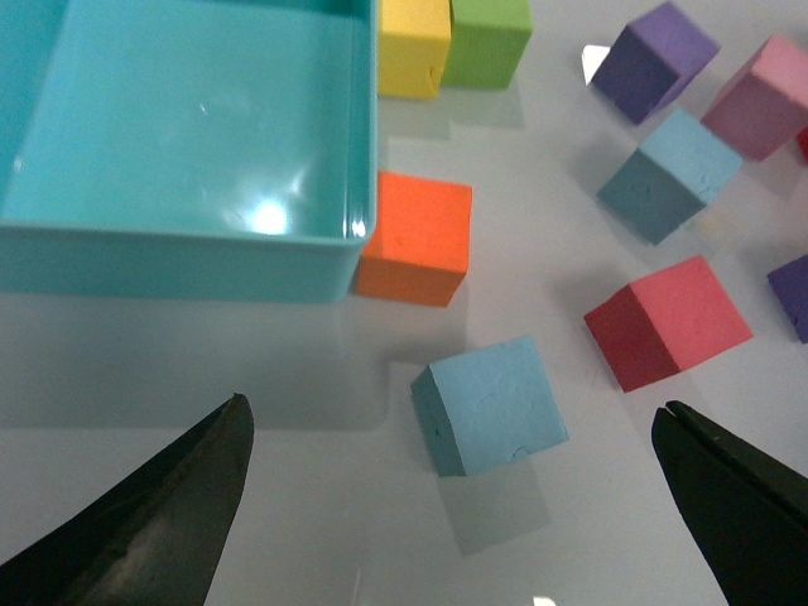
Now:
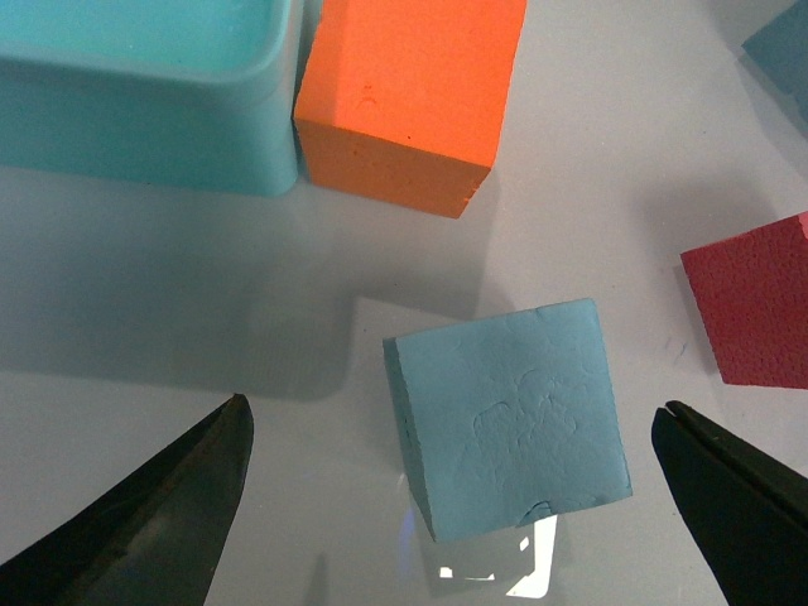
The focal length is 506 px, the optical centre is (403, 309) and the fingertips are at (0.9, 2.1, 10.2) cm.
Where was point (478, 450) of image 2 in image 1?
[482, 421]
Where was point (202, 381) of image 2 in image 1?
[294, 424]
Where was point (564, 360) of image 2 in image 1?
[520, 369]
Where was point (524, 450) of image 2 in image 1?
[506, 419]
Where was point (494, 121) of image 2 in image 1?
[464, 250]
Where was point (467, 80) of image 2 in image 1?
[448, 230]
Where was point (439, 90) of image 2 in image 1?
[434, 236]
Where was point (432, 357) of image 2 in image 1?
[450, 372]
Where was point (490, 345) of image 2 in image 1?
[479, 364]
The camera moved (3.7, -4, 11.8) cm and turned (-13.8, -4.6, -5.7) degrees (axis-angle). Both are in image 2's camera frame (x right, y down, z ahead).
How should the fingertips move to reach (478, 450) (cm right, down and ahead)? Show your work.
Same point in image 1: (482, 421)
Lens distortion: small
Corrected for the turn = (482, 421) rotated by (13.8, 4.6, 5.7) degrees = (516, 307)
Disparity in y = 307 - 450 = -143 px
Pixels from centre = 307 - 309 = -2 px
Depth = (focal length * move down - pixels from centre * move ahead) / disparity = (506 * (-4) - (-2) * 11.8) / (-143) = (-2024 - (-23.6)) / (-143) = -2000.4 / (-143) = 14.0 cm
Right of the camera = (x - centre x) * depth / focal length = (478 - 403) * 14.0 / 506 = 2.1 cm
Down from the camera = (y - centre y) * depth / focal length = (450 - 309) * 14.0 / 506 = 3.9 cm
From the fingertips = (right, down, depth) - fingertips = (2.1, 3.9, 14.0) - (0.9, 2.1, 10.2) = (1.2, 1.8, 3.8) cm
Would the fingertips close on that exact spot? no
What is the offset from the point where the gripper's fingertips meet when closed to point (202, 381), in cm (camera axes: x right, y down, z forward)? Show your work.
Same point in image 1: (294, 424)
Lens distortion: small
Corrected for the turn = (294, 424) rotated by (13.8, 4.6, 5.7) degrees = (333, 291)
Disparity in x = 333 - 202 = 131 px
Pixels from centre = 333 - 403 = -70 px
Depth = (focal length * move right - pixels from centre * move ahead) / disparity = (506 * 3.7 - (-70) * 11.8) / 131 = (1872.2 - (-826)) / 131 = 2698.2 / 131 = 20.6 cm
Right of the camera = (x - centre x) * depth / focal length = (202 - 403) * 20.6 / 506 = -8.2 cm
Down from the camera = (y - centre y) * depth / focal length = (381 - 309) * 20.6 / 506 = 2.9 cm
From the fingertips = (right, down, depth) - fingertips = (-8.2, 2.9, 20.6) - (0.9, 2.1, 10.2) = (-9.1, 0.8, 10.4) cm
Would the fingertips close on that exact spot? no
